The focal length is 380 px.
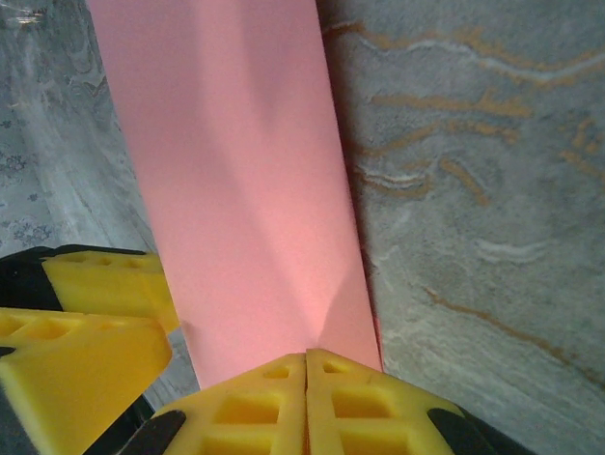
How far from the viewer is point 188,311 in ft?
0.439

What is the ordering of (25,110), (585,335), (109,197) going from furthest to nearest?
(25,110), (109,197), (585,335)

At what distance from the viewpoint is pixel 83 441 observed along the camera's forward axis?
3.85 inches

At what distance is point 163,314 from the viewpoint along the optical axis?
15.0 centimetres

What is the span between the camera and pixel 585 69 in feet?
0.123

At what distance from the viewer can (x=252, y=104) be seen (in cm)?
7.4

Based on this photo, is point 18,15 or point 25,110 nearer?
point 18,15

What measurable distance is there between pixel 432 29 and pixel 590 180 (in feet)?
0.085

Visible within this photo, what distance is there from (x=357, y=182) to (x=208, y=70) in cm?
4.2

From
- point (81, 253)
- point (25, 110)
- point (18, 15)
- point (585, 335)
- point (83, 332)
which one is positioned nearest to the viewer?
point (585, 335)

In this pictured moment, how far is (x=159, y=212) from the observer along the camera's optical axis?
12.2cm

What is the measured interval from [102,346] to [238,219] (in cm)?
5.3

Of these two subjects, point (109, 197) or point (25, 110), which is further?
point (25, 110)

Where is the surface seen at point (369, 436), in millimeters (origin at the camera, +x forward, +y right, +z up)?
(58, 10, -33)

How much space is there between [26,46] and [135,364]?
303 millimetres

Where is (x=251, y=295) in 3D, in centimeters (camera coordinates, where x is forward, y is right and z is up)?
(9.9, -1.3, -1.8)

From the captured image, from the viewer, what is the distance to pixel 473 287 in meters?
0.055

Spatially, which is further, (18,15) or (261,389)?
(18,15)

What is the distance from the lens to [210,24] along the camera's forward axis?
0.249 feet

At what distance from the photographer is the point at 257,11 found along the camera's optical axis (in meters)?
0.066

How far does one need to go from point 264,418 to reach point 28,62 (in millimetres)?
364

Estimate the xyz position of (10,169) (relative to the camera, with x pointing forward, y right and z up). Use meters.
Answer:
(0.572, -0.447, 0.088)

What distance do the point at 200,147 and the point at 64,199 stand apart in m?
0.379
